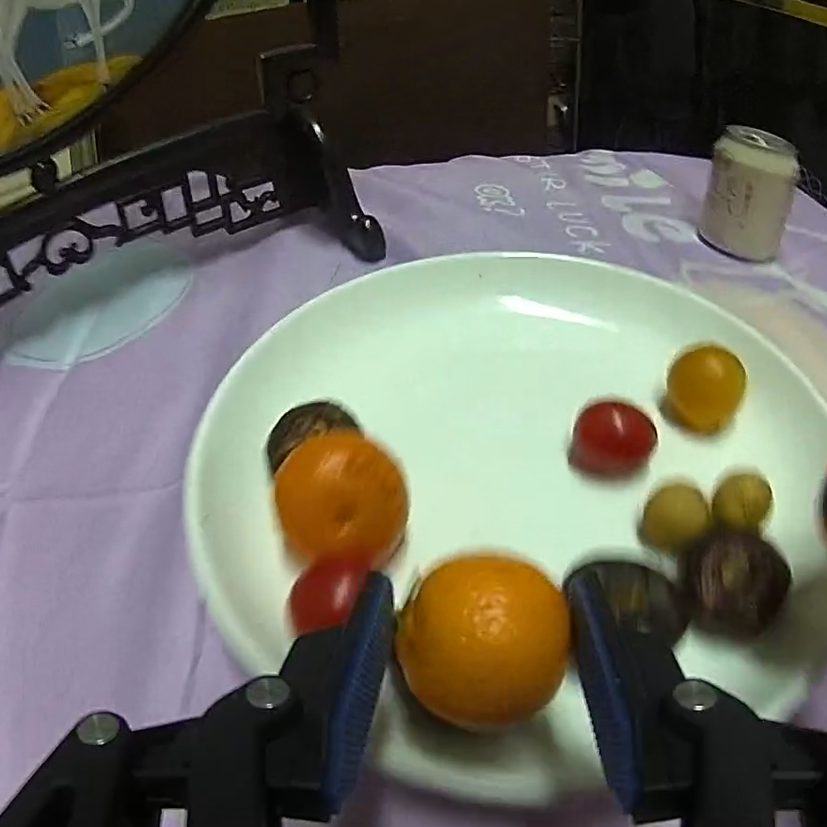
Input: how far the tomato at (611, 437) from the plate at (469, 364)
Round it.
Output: I'd say 9 cm.
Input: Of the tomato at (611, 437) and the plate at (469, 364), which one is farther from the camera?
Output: Looks like the plate.
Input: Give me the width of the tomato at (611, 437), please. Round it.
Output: Best guess: 3 cm.
